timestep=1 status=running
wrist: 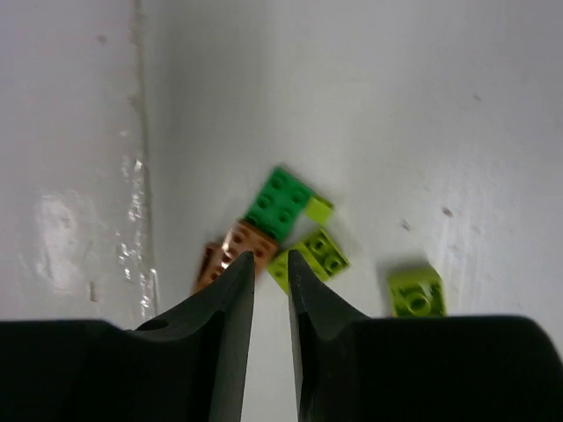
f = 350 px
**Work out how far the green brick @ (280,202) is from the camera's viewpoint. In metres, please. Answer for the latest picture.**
Close to 0.228 metres.

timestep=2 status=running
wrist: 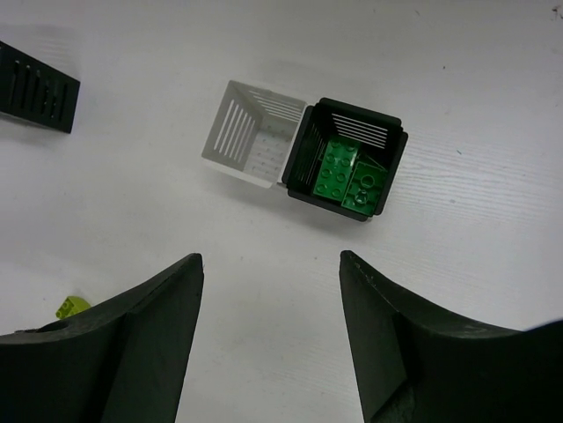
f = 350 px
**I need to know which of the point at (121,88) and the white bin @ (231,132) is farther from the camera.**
The point at (121,88) is the farther one.

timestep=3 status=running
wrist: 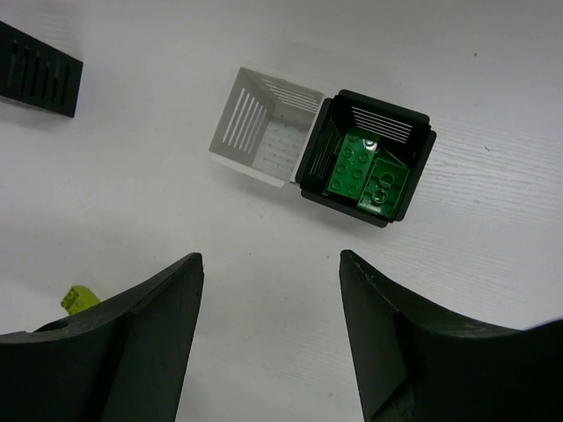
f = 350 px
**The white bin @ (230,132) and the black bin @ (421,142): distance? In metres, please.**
Looks like 0.160 metres.

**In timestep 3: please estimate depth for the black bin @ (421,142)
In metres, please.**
Its depth is about 0.258 metres.

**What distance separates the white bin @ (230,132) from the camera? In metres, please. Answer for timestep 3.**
The white bin @ (230,132) sits about 0.310 metres away.

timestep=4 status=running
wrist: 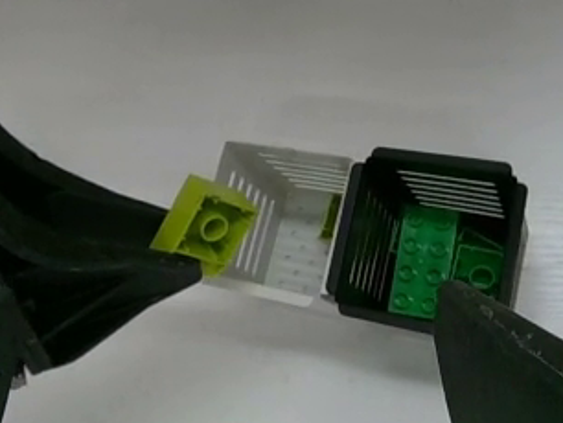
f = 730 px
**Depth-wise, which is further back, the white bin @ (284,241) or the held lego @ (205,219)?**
The white bin, it's more distant.

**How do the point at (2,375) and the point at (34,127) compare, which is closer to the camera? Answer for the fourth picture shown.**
The point at (2,375) is closer.

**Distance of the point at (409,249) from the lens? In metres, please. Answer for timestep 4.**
Around 0.418 metres.

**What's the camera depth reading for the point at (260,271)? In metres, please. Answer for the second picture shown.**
0.401 metres or so.

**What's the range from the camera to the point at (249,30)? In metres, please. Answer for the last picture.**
Around 0.543 metres.

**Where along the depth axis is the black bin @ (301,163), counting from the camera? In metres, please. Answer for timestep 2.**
Approximately 0.312 metres.

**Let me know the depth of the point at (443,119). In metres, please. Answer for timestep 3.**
Estimated at 0.337 metres.

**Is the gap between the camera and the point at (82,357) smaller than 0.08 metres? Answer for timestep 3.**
Yes

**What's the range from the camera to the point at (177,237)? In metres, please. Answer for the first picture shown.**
I'd estimate 0.257 metres.

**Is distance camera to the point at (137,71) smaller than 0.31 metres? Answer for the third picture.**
No

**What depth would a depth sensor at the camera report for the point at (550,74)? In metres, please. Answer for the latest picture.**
It's roughly 0.455 metres from the lens.

